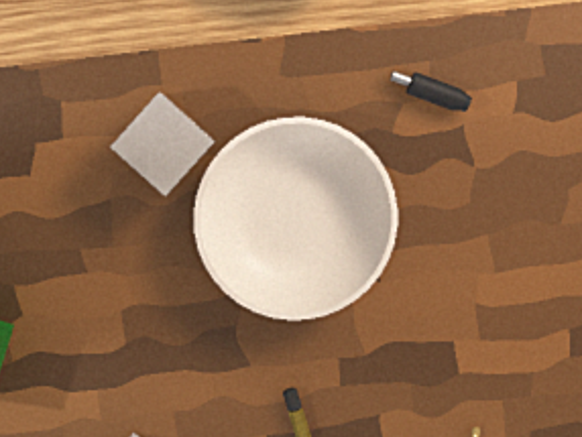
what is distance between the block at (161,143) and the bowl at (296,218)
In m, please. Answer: Approx. 0.084 meters
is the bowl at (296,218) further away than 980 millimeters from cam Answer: No
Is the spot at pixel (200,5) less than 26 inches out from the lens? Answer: Yes
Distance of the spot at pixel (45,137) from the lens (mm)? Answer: Approx. 470 millimeters
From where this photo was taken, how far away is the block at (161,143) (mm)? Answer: Approx. 440 millimeters
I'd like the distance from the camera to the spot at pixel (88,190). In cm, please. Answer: Approx. 47.4 centimeters
